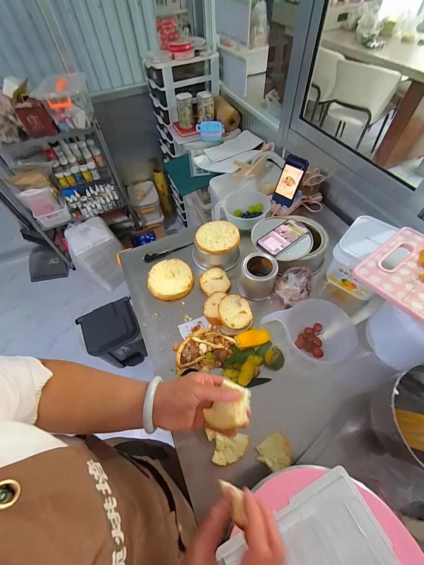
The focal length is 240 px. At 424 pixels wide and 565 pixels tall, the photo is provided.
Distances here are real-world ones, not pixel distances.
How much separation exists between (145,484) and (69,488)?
0.432 feet

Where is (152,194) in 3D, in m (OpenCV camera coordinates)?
(-0.396, -0.583, 1.619)

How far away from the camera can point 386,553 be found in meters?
0.334

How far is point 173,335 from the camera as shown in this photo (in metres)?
0.666

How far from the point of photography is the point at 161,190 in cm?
175.8

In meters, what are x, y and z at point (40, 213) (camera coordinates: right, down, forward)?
(-0.928, -0.374, 1.314)

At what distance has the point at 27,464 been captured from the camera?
0.729 ft

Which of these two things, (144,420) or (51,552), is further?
(144,420)

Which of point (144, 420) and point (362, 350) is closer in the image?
point (144, 420)

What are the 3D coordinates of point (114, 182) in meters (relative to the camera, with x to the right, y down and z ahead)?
(-0.583, -0.598, 1.452)

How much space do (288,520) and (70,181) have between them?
1649mm

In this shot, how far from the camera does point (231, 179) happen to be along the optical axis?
103.5 centimetres

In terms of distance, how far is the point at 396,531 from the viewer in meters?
0.353

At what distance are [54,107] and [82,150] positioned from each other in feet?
1.045

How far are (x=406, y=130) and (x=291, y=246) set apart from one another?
2171mm

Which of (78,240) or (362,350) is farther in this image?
(78,240)

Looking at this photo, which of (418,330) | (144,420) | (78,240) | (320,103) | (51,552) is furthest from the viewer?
(320,103)

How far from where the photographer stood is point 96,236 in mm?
1364

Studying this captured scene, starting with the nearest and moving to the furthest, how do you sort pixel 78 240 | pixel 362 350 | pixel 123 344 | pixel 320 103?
pixel 362 350
pixel 123 344
pixel 78 240
pixel 320 103

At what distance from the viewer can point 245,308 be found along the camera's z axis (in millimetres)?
664

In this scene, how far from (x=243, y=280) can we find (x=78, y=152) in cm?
126.0

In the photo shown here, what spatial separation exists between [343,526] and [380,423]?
0.769ft

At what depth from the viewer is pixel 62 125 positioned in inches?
44.48
